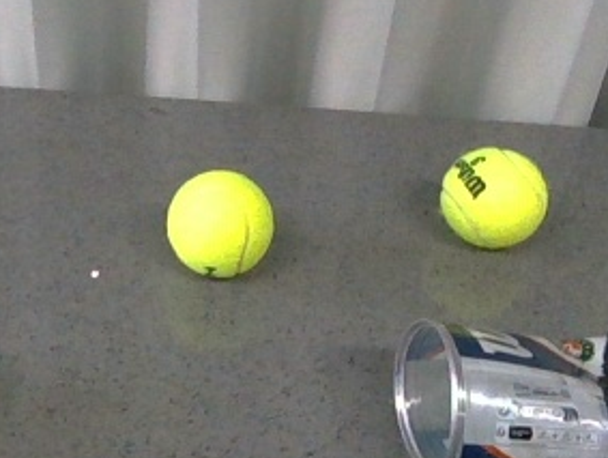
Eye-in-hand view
<question>Depth reading at the point at [91, 203] (mm)?</question>
<answer>607</answer>
<question>Depth reading at the point at [349, 233] (mm)?</question>
<answer>623</answer>
<question>Depth reading at the point at [295, 291] (mm)?</question>
<answer>560</answer>
<question>Depth reading at the point at [417, 39] (mm)?</question>
<answer>749</answer>
<question>Depth reading at the point at [153, 383] (mm)?</question>
<answer>476</answer>
<question>Depth reading at the point at [235, 76] (mm)?</question>
<answer>754</answer>
